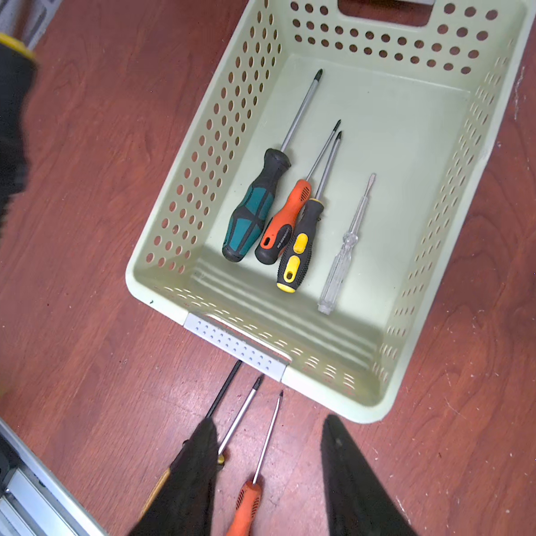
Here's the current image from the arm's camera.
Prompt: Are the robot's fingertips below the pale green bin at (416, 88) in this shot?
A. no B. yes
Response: B

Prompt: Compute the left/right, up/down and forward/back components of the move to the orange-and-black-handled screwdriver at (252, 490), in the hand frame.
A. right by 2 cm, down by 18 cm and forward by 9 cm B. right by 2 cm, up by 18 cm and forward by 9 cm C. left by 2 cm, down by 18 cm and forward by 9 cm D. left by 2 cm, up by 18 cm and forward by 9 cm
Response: C

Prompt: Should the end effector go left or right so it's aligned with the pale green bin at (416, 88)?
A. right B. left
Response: A

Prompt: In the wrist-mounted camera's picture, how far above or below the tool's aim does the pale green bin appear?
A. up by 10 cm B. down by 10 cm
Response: A

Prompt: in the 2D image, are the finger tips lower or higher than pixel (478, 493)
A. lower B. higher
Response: B

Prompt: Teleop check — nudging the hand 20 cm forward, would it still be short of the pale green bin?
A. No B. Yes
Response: B

